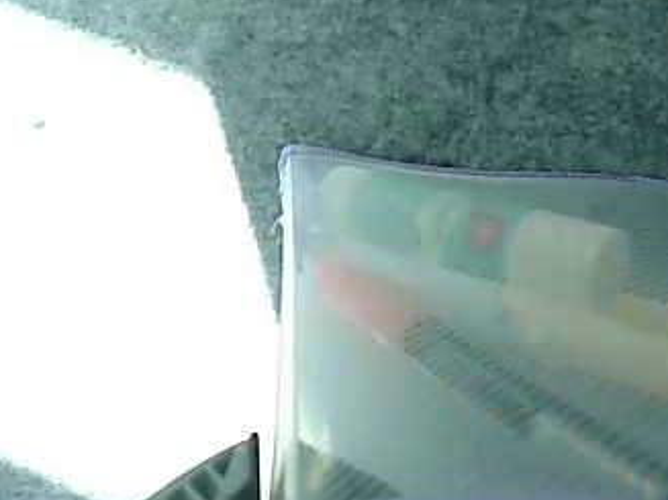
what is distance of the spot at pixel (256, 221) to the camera ~28.8 cm.
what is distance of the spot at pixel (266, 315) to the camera ~28.3 cm.
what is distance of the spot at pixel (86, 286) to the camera ~28.5 cm.
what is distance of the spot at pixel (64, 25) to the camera ~29.9 cm.
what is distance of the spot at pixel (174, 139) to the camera ~29.2 cm.
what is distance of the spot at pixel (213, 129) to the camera ~29.2 cm.
